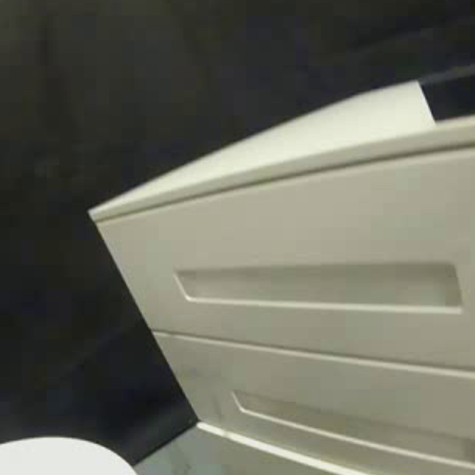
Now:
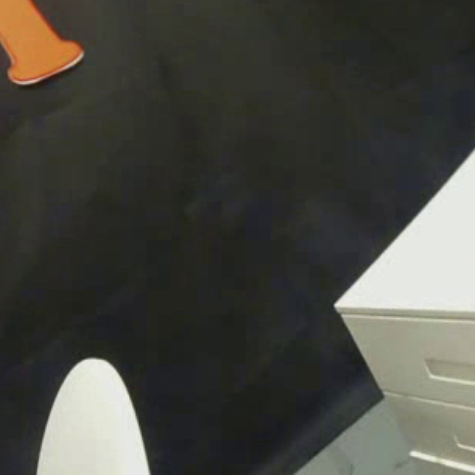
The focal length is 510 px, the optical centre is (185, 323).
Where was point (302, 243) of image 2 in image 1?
hidden
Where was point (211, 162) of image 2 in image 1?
[68, 125]
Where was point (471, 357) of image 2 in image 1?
[219, 259]
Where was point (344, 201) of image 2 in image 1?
hidden
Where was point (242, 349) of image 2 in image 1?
[71, 325]
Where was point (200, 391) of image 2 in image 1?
[19, 364]
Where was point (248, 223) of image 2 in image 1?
[96, 191]
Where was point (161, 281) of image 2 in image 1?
out of view
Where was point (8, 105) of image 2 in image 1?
out of view
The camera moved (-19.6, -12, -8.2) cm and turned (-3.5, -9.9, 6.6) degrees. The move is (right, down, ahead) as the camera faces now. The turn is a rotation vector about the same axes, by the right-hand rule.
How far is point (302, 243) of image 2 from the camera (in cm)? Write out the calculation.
Same point in image 1: hidden, so can't triangulate
Depth: about 123.7 cm
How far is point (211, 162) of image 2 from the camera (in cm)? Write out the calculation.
Same point in image 1: (68, 125)
Lens distortion: too large to triangulate
Depth: about 110.4 cm
